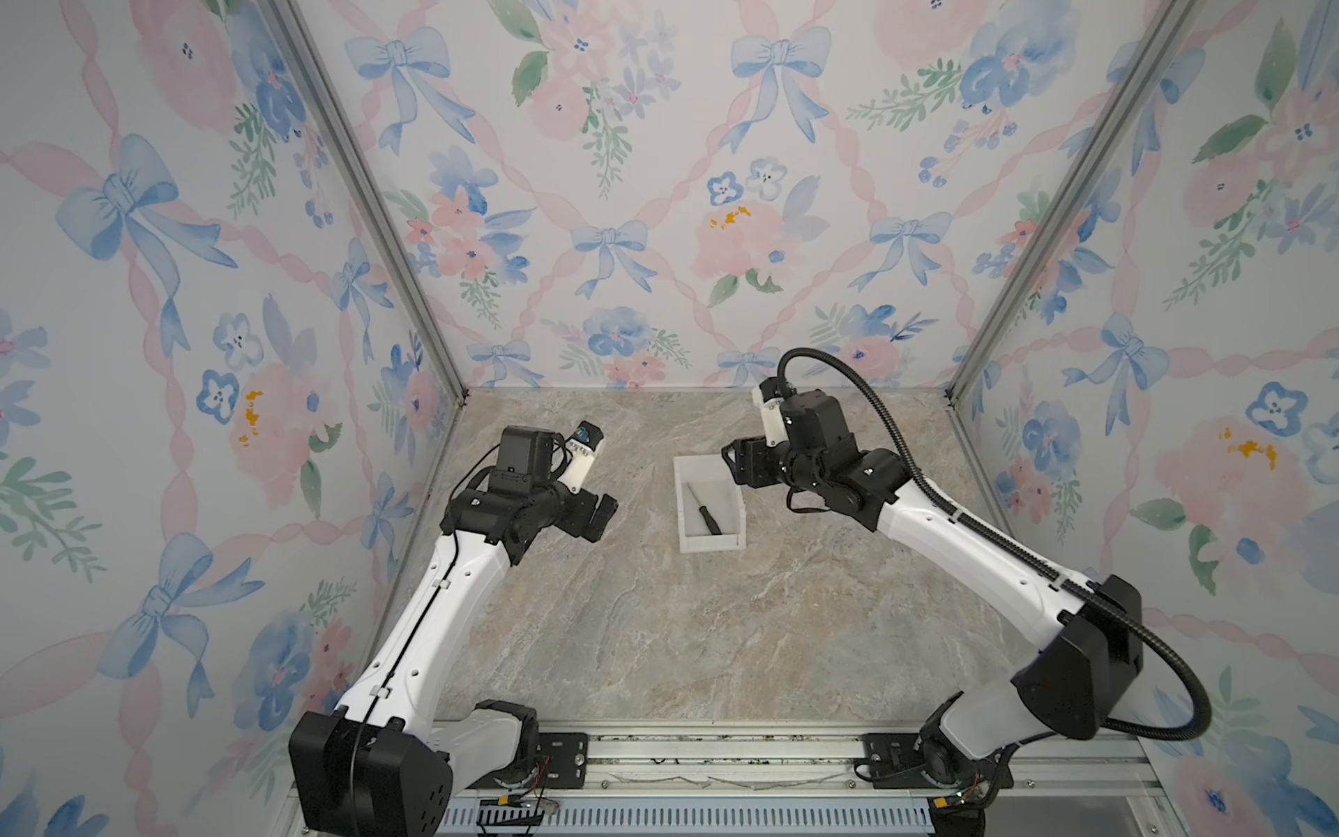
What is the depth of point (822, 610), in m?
0.902
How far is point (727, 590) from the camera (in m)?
0.923
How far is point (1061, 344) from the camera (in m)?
0.928
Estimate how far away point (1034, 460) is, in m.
0.998
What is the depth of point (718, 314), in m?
1.102
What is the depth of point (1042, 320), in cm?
97.7
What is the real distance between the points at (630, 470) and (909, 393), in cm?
68.0
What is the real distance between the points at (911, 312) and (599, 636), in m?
0.897
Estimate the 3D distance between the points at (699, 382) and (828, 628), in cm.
62.3
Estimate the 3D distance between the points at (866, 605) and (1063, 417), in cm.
48.2
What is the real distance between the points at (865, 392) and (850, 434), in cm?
8.1
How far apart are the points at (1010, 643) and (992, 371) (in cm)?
57.9
